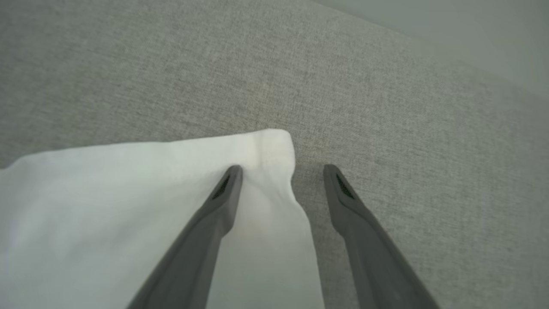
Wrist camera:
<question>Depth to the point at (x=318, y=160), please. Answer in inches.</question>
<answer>4.6in</answer>
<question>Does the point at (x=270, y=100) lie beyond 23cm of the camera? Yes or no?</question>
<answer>No</answer>
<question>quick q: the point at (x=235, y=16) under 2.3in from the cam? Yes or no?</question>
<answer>No</answer>
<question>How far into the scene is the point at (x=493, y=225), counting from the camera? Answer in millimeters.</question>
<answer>124mm</answer>
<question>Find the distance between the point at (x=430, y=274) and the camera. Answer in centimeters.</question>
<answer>11.0cm</answer>
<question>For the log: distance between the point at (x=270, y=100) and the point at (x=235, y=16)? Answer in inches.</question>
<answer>2.3in</answer>
